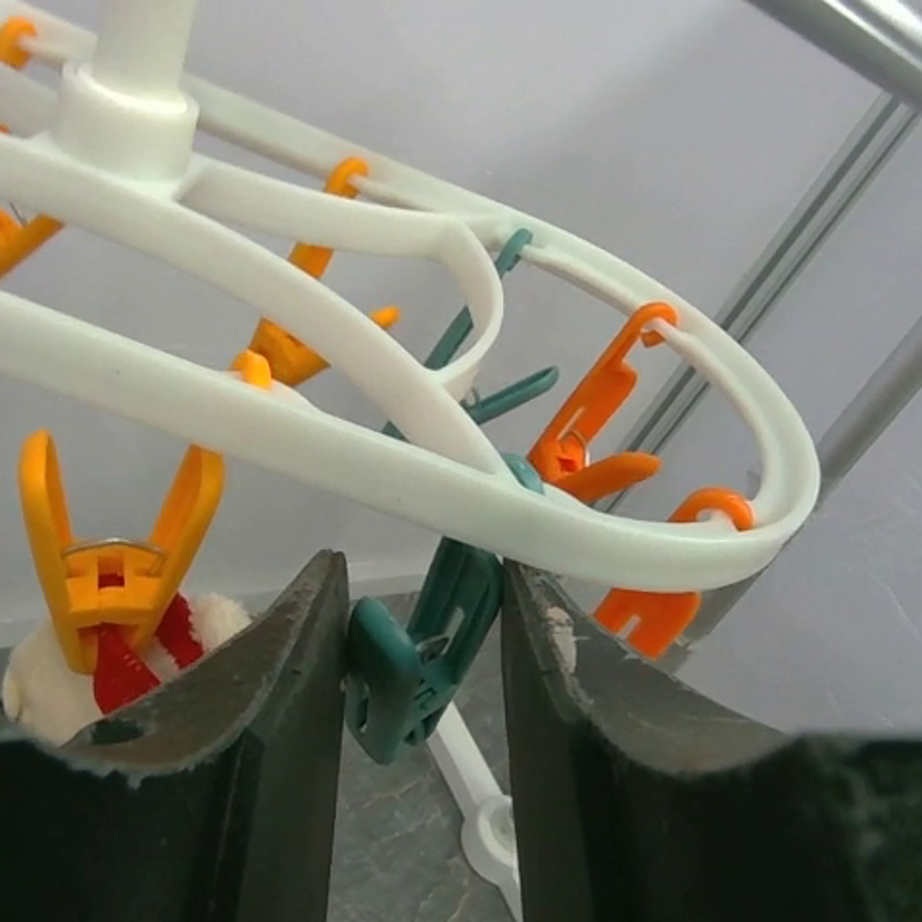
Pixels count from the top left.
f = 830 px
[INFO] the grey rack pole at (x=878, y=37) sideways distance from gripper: Right: 119 millimetres
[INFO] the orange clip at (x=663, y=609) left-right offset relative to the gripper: Right: 43 millimetres
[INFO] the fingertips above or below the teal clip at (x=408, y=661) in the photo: Above
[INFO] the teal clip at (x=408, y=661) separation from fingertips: 19 millimetres
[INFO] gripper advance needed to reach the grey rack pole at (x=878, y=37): 143 millimetres
